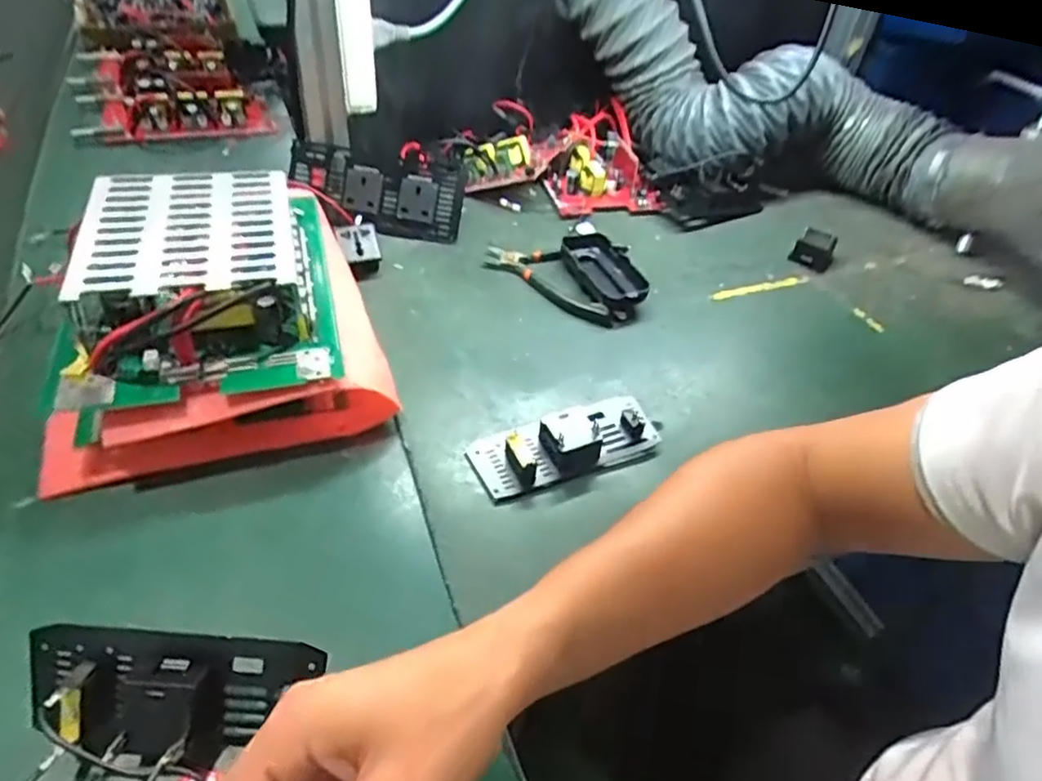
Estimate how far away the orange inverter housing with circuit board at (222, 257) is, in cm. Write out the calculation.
Edges: (53, 402), (400, 402)
True size ≈ 26.6 cm
Size in pixels = 400 − 53 = 347 px
Focal length ≈ 640 px
Depth = focal length × true size ÷ size in pixels = 640 × 26.6 ÷ 347 = 49.1 cm
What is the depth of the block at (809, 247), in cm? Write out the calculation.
Edges: (795, 243), (832, 259)
True size ≈ 4.5 cm
Size in pixels = √((832 − 795)² + (259 − 243)²) = 40 px
Depth = focal length × true size ÷ size in pixels = 640 × 4.5 ÷ 40 = 72.0 cm
